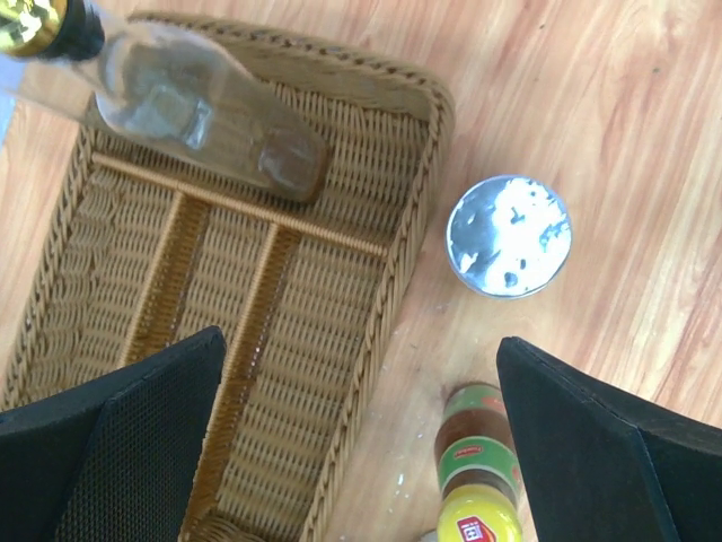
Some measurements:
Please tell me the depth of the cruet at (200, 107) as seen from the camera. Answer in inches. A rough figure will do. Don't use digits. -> Nine inches.
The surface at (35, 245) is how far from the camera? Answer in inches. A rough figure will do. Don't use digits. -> Nineteen inches.
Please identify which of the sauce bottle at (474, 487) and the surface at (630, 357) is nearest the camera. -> The sauce bottle at (474, 487).
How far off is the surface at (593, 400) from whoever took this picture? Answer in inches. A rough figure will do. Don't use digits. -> Four inches.
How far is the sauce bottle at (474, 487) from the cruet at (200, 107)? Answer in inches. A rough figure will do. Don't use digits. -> Eight inches.
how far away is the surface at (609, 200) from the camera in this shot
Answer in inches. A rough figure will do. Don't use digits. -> Fourteen inches.
